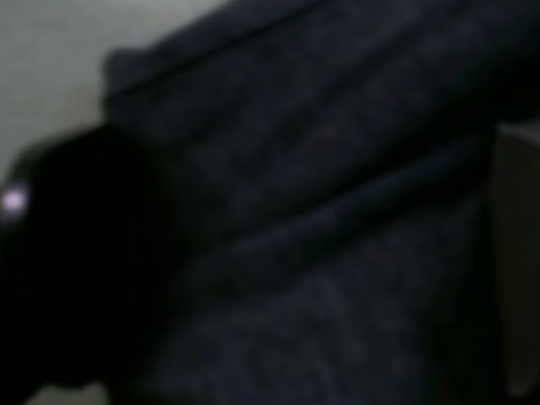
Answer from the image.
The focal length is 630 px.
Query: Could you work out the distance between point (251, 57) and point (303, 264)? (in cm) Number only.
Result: 4
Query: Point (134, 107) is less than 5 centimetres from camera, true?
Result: No.
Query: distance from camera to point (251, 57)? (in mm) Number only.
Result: 106
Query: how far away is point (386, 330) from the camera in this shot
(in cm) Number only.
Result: 9
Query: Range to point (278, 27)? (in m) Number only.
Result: 0.11
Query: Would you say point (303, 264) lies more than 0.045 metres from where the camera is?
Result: Yes.
